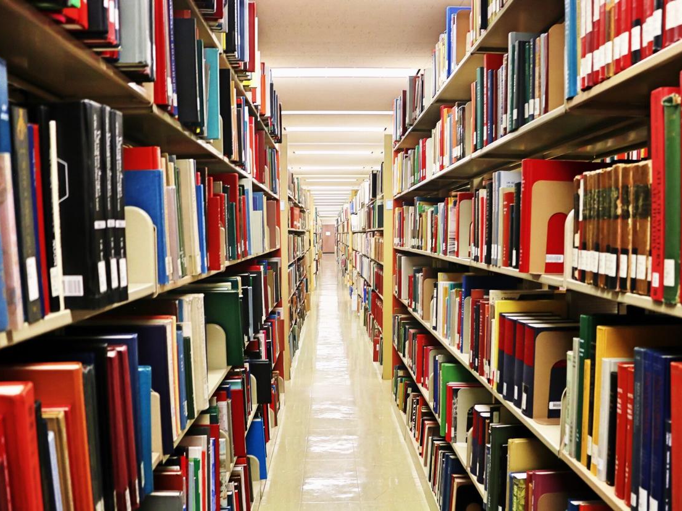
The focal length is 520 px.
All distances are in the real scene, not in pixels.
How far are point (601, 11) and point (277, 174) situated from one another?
3.55 m

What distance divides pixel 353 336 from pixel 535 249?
5.59 metres

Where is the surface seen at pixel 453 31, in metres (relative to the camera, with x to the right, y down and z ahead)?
(0.56, -1.12, 2.57)

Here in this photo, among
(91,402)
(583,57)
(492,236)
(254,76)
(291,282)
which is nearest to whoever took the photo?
(91,402)

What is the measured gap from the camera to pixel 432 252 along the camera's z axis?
2998mm

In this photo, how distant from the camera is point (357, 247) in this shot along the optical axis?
9.18 metres

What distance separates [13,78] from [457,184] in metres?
2.94

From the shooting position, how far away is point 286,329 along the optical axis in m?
4.72

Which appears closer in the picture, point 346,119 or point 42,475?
point 42,475

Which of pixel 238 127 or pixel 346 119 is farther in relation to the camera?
pixel 346 119

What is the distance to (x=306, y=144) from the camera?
7.46m

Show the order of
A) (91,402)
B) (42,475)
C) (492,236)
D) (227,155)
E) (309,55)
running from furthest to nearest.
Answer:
(309,55), (227,155), (492,236), (91,402), (42,475)

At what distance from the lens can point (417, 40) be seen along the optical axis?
3.68m

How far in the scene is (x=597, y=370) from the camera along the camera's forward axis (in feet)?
3.79

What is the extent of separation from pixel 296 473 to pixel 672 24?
9.83 ft

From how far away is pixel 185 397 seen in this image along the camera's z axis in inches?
58.1

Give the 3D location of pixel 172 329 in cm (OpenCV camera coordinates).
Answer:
(-45, 20, 137)

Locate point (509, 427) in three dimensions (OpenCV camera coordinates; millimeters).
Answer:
(577, 588, 1754)

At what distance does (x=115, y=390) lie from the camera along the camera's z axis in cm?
98

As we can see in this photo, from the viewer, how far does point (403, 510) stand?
277cm

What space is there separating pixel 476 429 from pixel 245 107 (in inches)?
74.2

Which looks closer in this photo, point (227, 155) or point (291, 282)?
point (227, 155)

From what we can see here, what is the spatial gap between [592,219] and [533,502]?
841 mm
